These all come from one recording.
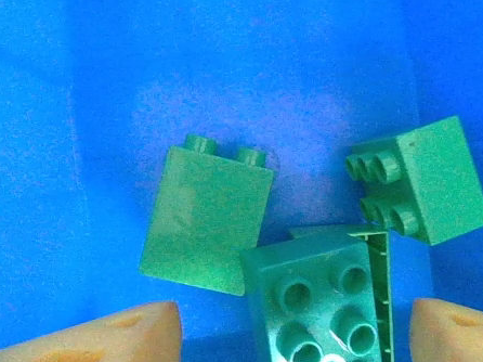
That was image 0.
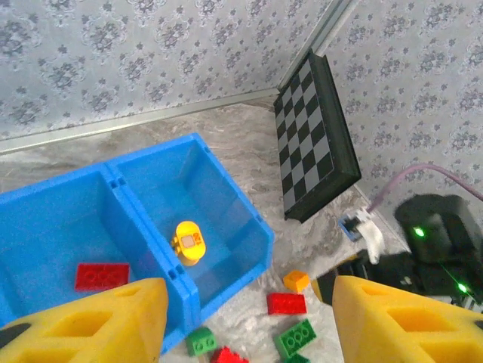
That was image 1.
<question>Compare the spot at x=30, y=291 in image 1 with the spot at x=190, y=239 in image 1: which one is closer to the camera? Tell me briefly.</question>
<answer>The spot at x=30, y=291 in image 1 is closer.</answer>
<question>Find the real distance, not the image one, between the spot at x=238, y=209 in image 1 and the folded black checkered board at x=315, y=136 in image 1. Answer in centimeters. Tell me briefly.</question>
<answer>Estimated: 22.3 centimetres.</answer>
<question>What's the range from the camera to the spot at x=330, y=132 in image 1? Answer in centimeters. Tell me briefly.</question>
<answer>Depth: 52.7 centimetres.</answer>
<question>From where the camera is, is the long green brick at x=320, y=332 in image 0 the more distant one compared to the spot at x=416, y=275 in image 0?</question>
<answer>No.</answer>
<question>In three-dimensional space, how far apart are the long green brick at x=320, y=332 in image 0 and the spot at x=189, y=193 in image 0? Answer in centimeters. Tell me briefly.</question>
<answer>roughly 5.3 centimetres</answer>
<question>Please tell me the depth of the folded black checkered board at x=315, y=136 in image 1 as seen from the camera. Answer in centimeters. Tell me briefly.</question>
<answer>56.7 centimetres, roughly.</answer>
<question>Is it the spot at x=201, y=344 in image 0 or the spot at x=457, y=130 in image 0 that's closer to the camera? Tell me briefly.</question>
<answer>The spot at x=457, y=130 in image 0 is closest.</answer>
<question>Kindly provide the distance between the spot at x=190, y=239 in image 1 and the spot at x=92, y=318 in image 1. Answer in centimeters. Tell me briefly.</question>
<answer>39.3 centimetres</answer>
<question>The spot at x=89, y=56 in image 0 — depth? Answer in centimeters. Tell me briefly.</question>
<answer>15.6 centimetres, roughly.</answer>
